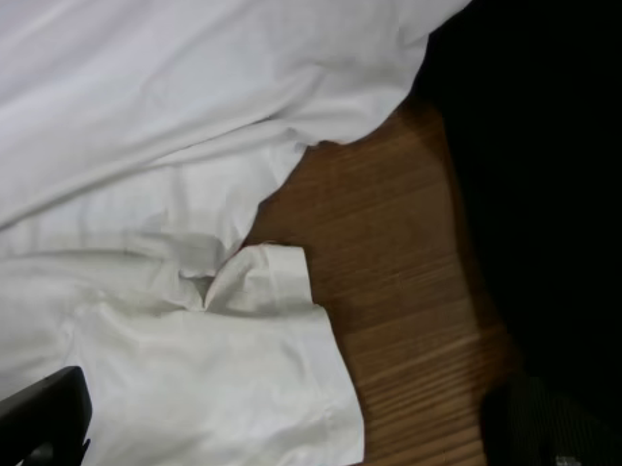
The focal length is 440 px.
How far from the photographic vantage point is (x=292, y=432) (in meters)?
0.261

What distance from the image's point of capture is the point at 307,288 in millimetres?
265

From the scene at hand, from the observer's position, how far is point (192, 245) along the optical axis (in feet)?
0.876

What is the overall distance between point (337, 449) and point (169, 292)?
13.7 centimetres

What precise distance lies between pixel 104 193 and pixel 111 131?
0.128 feet

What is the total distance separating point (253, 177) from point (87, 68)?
0.418ft

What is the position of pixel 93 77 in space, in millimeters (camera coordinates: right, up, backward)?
(-137, 98, -273)

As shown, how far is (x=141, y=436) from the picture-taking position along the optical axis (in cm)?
26.2

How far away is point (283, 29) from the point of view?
10.74 inches

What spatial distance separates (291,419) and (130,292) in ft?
0.406

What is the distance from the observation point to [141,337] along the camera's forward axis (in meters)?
0.265

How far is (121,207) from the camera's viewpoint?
269 mm

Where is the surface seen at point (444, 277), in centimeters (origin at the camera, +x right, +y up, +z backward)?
(8.0, -2.7, -26.4)

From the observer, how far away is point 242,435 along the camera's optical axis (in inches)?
10.28

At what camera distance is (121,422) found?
26.3 cm

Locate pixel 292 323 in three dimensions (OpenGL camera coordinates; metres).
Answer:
(-0.011, -0.054, -0.264)

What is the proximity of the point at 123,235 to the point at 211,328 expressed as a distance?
0.258 ft

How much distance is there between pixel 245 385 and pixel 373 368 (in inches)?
3.05
